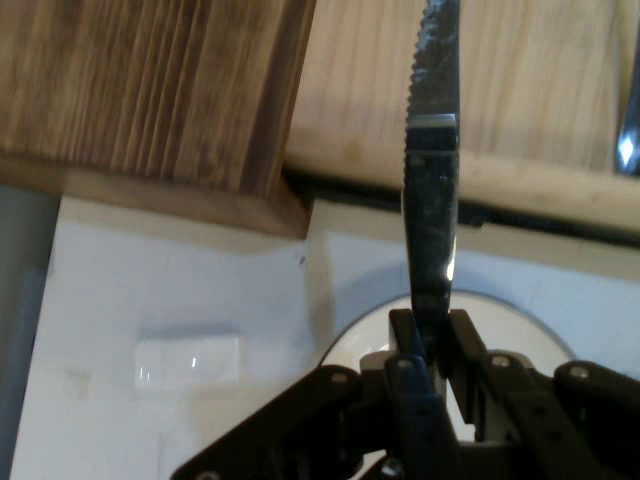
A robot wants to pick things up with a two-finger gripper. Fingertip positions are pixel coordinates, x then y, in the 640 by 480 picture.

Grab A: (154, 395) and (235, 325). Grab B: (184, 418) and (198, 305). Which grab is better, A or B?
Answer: B

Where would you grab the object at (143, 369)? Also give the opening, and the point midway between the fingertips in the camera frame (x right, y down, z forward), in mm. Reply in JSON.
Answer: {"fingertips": [[192, 401], [193, 321]], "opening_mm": 53, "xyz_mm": [-87, 84, 416]}

